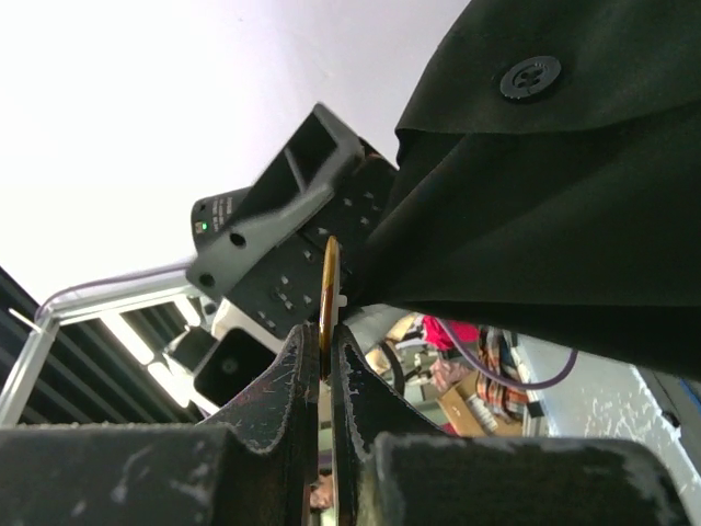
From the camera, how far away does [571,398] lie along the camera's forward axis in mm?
652

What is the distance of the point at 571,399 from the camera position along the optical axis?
2.140ft

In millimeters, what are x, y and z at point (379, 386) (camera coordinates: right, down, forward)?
(6, 24, 92)

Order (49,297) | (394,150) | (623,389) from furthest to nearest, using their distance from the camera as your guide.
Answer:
(49,297) → (394,150) → (623,389)

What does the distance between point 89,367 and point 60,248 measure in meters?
1.944

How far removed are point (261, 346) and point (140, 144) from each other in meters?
0.598

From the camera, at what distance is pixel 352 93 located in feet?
2.295

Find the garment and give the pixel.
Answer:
(619, 197)

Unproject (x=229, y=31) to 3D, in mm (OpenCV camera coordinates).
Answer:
(-161, -307, 622)

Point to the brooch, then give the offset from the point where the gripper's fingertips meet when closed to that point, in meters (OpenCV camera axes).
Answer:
[329,287], offset (0.002, -0.014, -0.013)

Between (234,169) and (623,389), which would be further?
(234,169)

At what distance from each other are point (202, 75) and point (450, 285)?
2.095 ft

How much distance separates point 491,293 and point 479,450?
0.096 meters

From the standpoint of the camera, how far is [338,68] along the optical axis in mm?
670

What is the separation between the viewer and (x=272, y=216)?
0.583 feet

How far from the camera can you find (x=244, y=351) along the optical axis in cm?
24.3

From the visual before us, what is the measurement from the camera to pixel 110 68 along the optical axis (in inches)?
25.20

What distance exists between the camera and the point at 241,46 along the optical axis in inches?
25.08

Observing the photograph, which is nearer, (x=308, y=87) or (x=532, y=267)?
(x=532, y=267)
